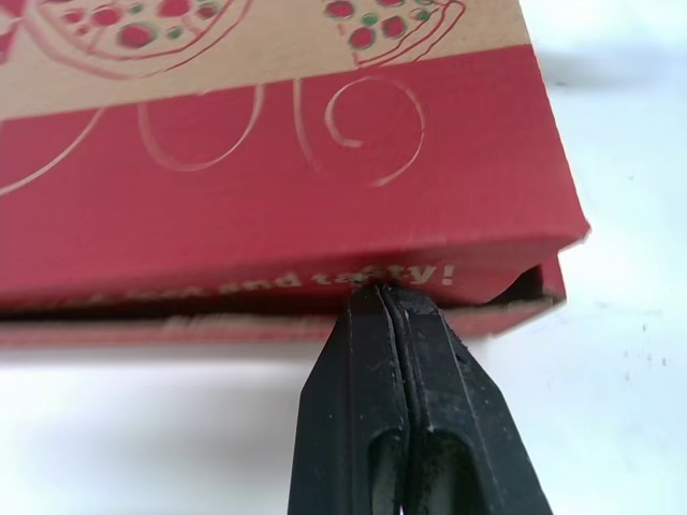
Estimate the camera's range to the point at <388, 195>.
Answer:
Approx. 8.2 centimeters
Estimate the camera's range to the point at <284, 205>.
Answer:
Approx. 8.5 centimeters
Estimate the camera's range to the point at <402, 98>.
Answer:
Approx. 9.2 centimeters
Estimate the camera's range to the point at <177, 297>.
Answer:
Approx. 9.8 centimeters
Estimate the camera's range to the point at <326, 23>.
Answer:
Approx. 10.6 centimeters
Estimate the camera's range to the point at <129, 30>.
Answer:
Approx. 11.6 centimeters
